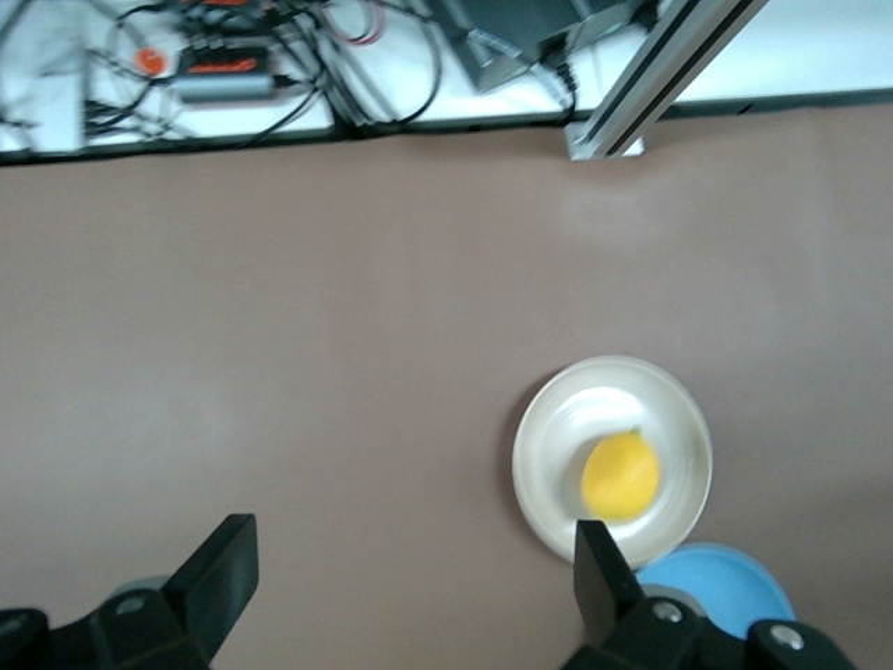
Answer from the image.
In 3D, how far are the fingertips from the lemon? Measure in centimeters.

Roughly 36.0 centimeters.

